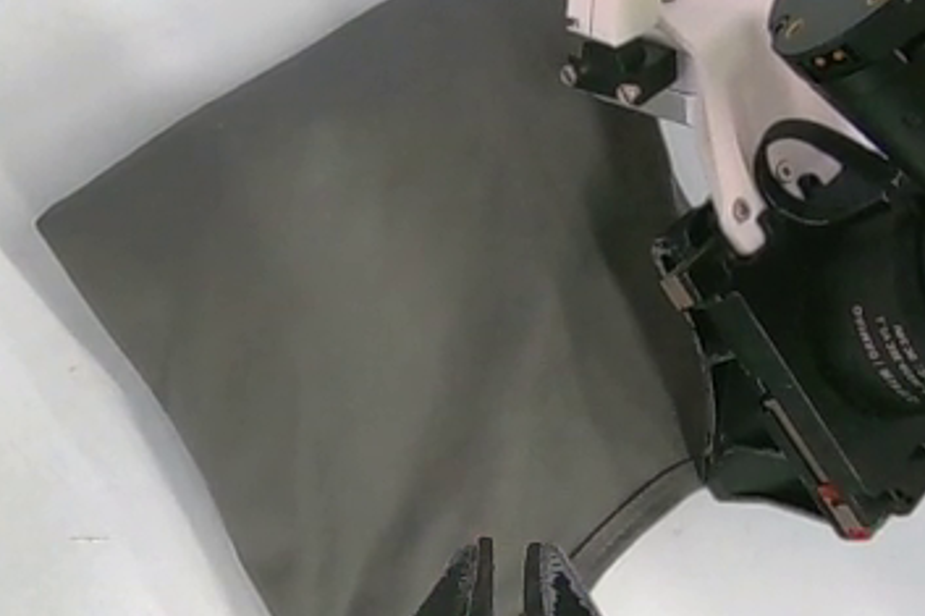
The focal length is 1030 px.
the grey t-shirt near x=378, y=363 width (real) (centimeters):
17
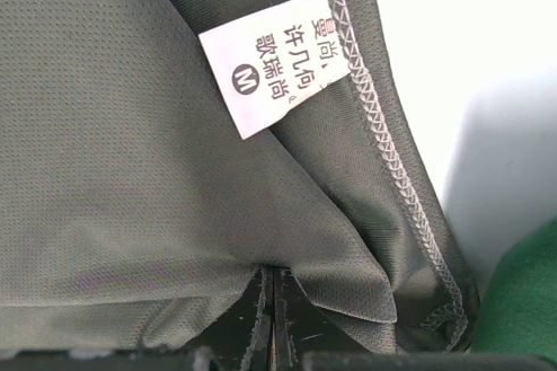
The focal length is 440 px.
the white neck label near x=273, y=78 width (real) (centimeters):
3
